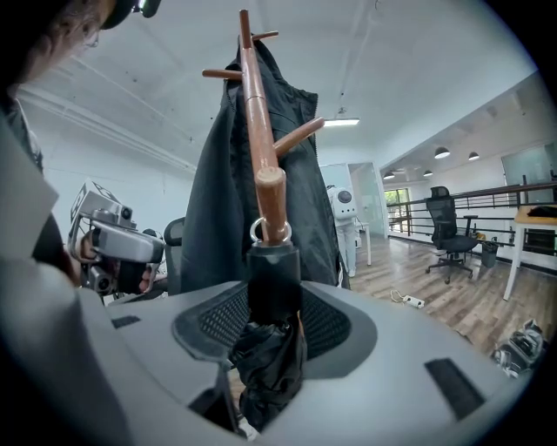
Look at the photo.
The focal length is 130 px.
**which is deeper the point at (184, 208) or the point at (294, 119)**
the point at (184, 208)

**Is the point at (169, 197) less than 100 cm out from the lens? True or false?**
false

**Is the point at (168, 137) or is the point at (381, 184) the farther one from the camera?**
the point at (381, 184)

**What is the depth value of the point at (170, 210), in cm?**
269 cm

**Quick one: depth of the point at (164, 182), in cm?**
259 cm

**Measure the straight-line distance from the point at (164, 182) to the point at (169, 197). Give it in cm.**
39 cm

**For the log: distance between the point at (294, 119) and the point at (184, 208), in cm?**
395 cm

